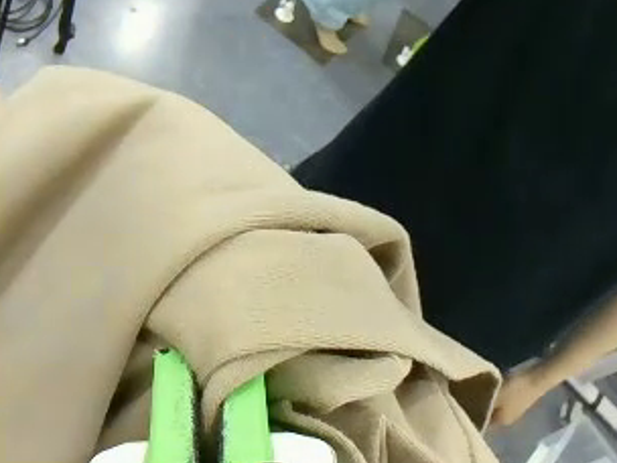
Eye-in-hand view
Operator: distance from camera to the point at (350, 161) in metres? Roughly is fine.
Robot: 0.7 m
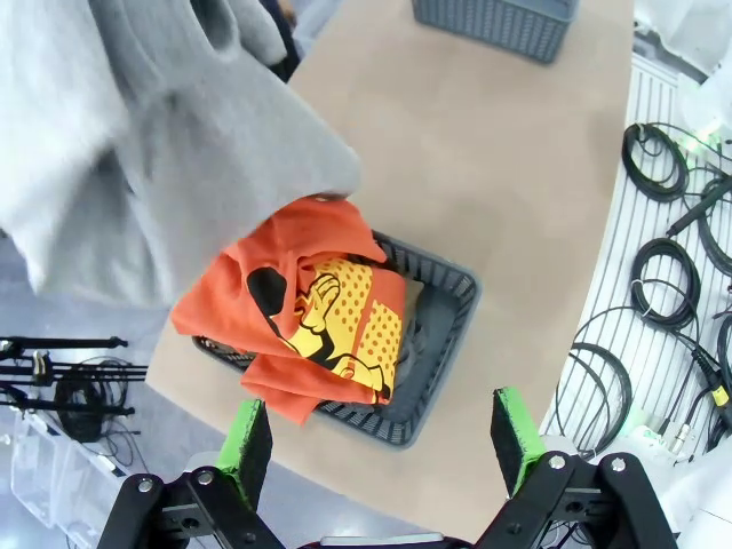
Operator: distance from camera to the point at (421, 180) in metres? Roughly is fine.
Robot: 0.6 m
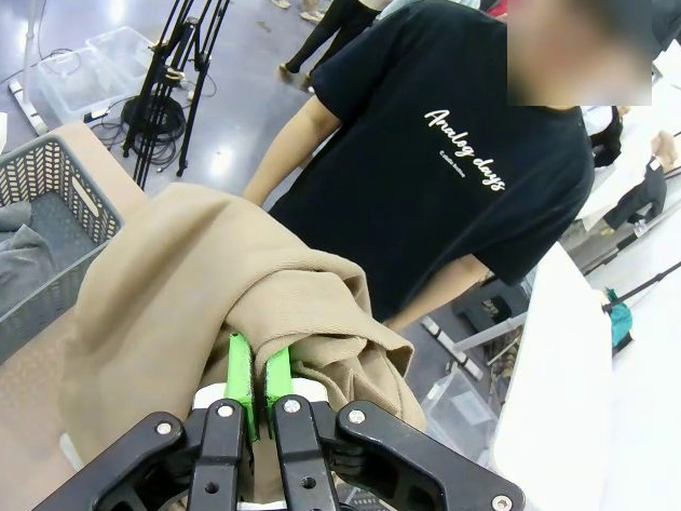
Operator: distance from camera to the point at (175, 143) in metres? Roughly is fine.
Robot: 1.9 m
